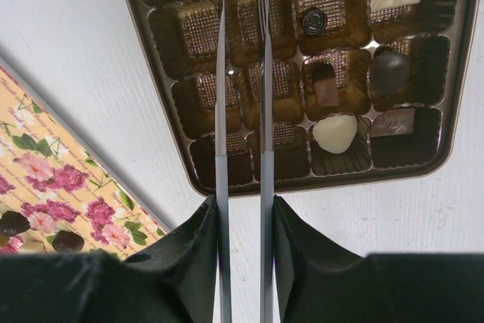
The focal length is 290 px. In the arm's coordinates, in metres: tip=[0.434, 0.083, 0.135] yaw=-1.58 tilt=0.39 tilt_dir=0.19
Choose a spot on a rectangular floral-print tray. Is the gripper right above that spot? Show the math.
Rectangular floral-print tray: at (35, 174)
Where the gripper would land: (258, 121)
Offset right in the image ≈ -0.225 m
Offset up in the image ≈ -0.060 m
Image right, in the arm's axes = (cos(yaw), sin(yaw)) = (cos(-1.58), sin(-1.58)) = (-0.009, -1.000)
Image up, in the arm's axes = (-sin(yaw), cos(yaw)) = (1.000, -0.009)
Move = offset right × image right + offset up × image up = -0.225 × (-0.009, -1.000) + (-0.060) × (1.000, -0.009) = (-0.058, 0.226) m
Goal = tip + move = (0.434, 0.083) + (-0.058, 0.226) = (0.376, 0.309) m
Length of the move = √((-0.058)² + 0.226²) = 0.233 m
Lined up (within 0.02 m)? 0.233 ≥ 0.02, so no
